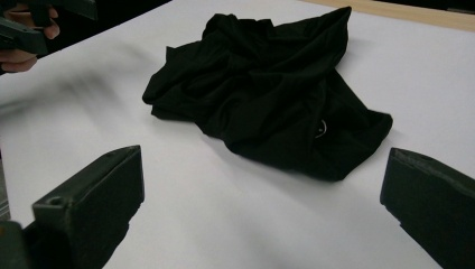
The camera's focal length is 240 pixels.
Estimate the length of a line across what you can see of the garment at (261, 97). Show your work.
Real span ≈ 21.8 cm
Opposite edges: (147, 104), (353, 93)
Span in the image = √((353 - 147)² + (104 - 93)²) = 206 px
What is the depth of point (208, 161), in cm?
22.9
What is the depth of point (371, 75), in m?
0.271
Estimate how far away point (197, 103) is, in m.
0.240
